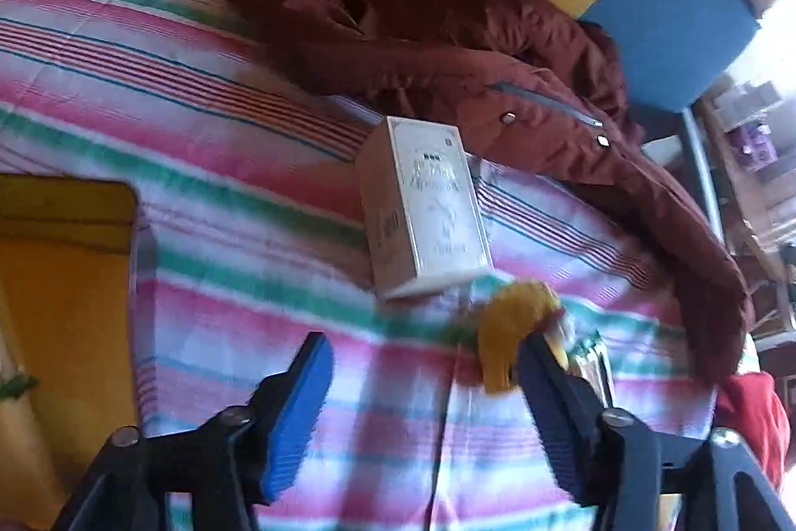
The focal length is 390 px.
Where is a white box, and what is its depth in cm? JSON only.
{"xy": [424, 227], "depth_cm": 20.3}
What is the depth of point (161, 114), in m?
0.197
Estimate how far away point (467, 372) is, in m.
0.238
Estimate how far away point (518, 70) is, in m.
0.248
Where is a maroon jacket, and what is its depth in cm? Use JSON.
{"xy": [331, 39], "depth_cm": 21.2}
